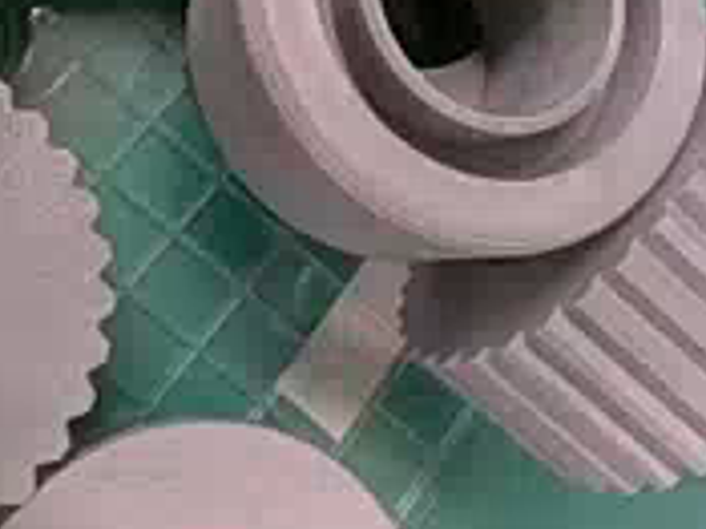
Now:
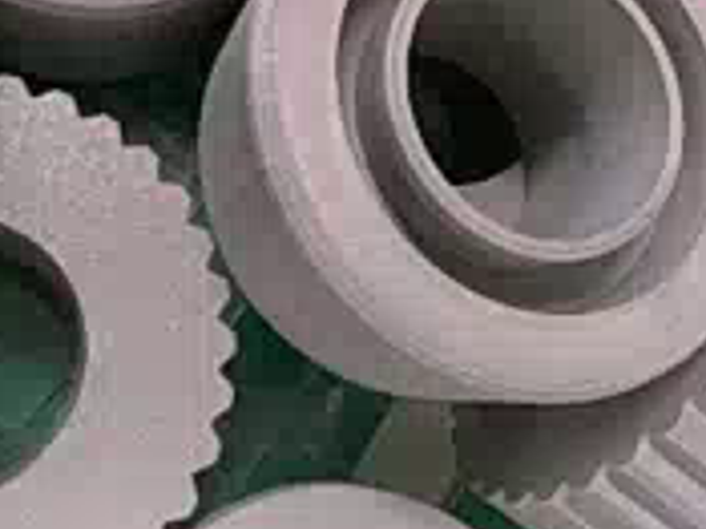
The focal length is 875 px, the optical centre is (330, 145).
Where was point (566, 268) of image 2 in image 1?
[514, 141]
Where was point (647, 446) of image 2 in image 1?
[560, 312]
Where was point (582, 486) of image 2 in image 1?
[502, 347]
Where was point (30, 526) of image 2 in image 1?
[13, 336]
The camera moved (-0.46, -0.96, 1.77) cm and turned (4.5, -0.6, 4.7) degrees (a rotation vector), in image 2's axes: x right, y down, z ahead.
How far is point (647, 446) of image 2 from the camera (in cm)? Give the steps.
In image 1: (560, 312)
Lens distortion: small
Without the rotation = (560, 312) rotated by (-4.5, 0.6, -4.7) degrees = (590, 365)
Shift in y = 365 - 446 = -81 px
Pixels from centre = 365 - 145 = 220 px
Depth = (focal length * move down - pixels from centre * move ahead) / shift = (875 * (-0.96) - 220 * 1.77) / (-81) = (-840 - 389.4) / (-81) = -1229.4 / (-81) = 15.2 cm
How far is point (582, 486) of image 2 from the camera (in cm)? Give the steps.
In image 1: (502, 347)
Lens distortion: small
Without the rotation = (502, 347) rotated by (-4.5, 0.6, -4.7) degrees = (534, 406)
Shift in y = 406 - 486 = -80 px
Pixels from centre = 406 - 145 = 261 px
Depth = (focal length * move down - pixels from centre * move ahead) / shift = (875 * (-0.96) - 261 * 1.77) / (-80) = (-840 - 461.97) / (-80) = -1301.97 / (-80) = 16.3 cm
